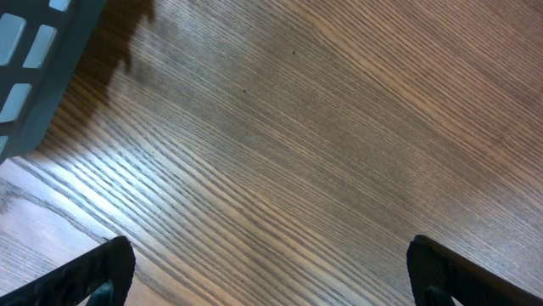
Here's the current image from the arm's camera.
(1) At what distance from the camera does the point at 475,14 appear? A rough figure will do.
Solution: 19 cm
(2) Need depth of the point at 330,263 from the camera. A rough figure will do.
Solution: 23 cm
(3) Calculate the distance from the point at 177,16 to the point at 469,133. A rough figure will do.
Solution: 23 cm
(4) The point at 469,133 is how far from the camera? A rough figure will do.
Solution: 20 cm
